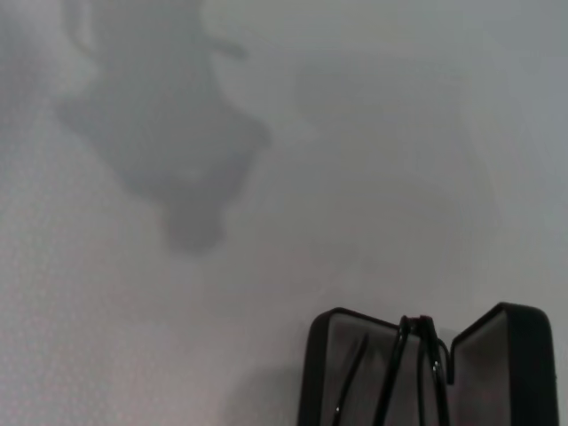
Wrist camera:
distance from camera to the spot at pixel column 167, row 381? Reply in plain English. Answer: Roughly 197 millimeters.
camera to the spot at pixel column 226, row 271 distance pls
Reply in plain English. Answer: Depth: 220 millimeters.
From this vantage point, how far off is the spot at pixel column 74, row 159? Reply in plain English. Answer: I'd estimate 214 millimeters.
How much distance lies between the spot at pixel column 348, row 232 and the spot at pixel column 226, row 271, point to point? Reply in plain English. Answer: It's about 62 millimeters.
